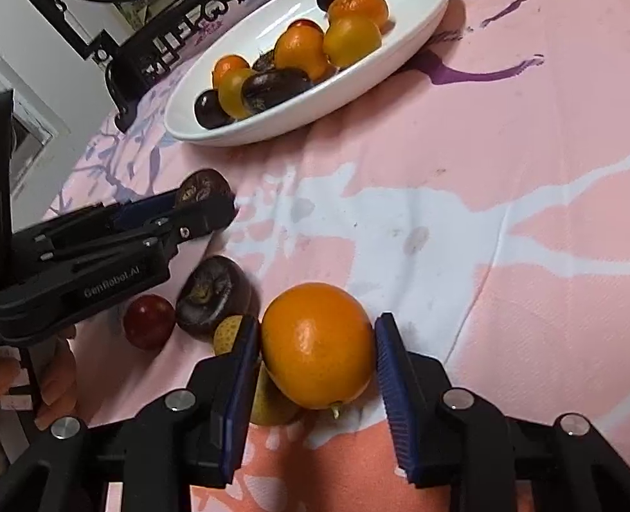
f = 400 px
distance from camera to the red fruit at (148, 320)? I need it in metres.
Somewhere near 0.186 metres.
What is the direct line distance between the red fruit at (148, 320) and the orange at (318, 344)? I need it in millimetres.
Somewhere around 115 millimetres.
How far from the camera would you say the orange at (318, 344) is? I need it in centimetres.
Around 11.0 centimetres.
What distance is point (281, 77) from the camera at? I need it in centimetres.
It's roughly 21.6 centimetres from the lens.
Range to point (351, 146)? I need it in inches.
About 8.1 inches from the camera.
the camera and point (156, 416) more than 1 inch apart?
Yes.
